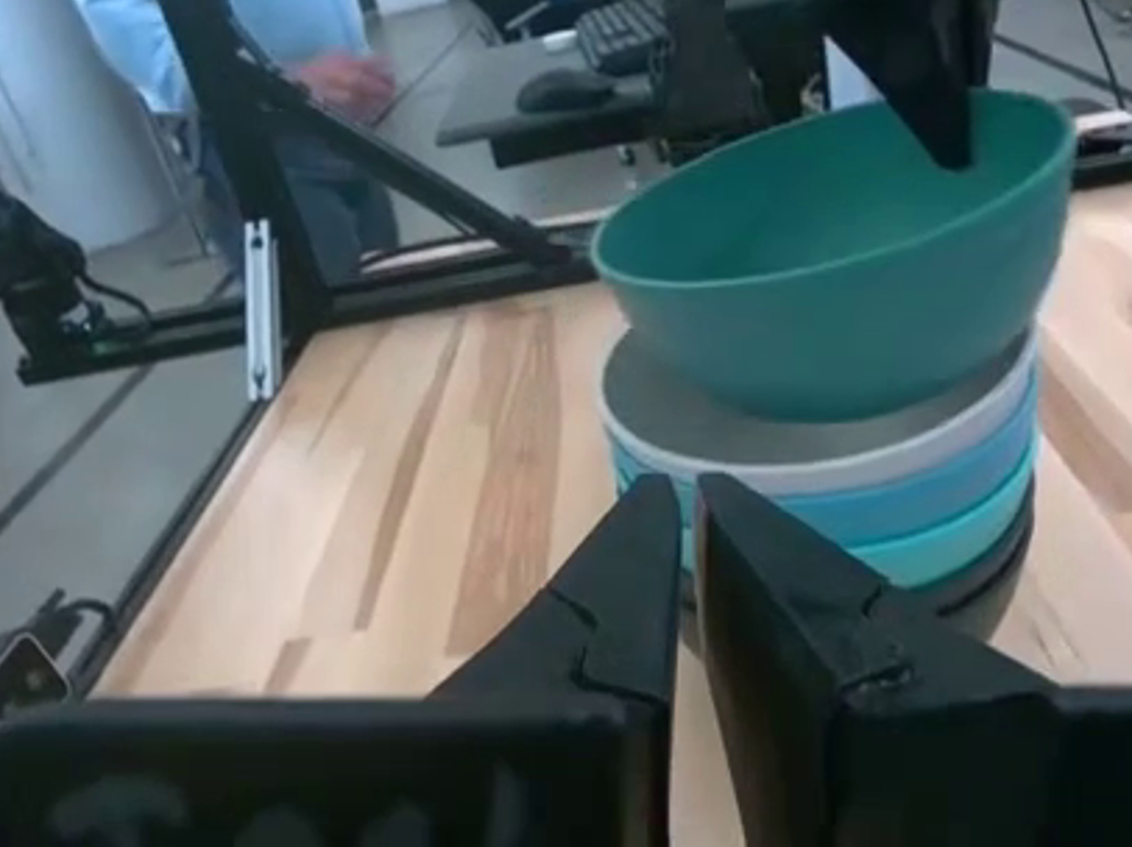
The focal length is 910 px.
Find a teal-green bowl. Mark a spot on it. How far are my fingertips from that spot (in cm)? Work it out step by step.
Where the fingertips would meet: pixel (681, 503), depth ≈ 10.9 cm
Teal-green bowl: pixel (823, 271), depth ≈ 22.5 cm
Ahead = object depth − fingertip depth = 22.5 − 10.9 = 11.6 cm
Right of the fingertips ≈ 4.7 cm
Down from the fingertips ≈ -3.8 cm
Distance = √(ahead² + right² + down²) = √(11.6² + 4.7² + (-3.8)²) = 13.1 cm
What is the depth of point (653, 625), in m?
0.068
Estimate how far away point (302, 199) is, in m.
0.760
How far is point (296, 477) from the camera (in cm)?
58.7
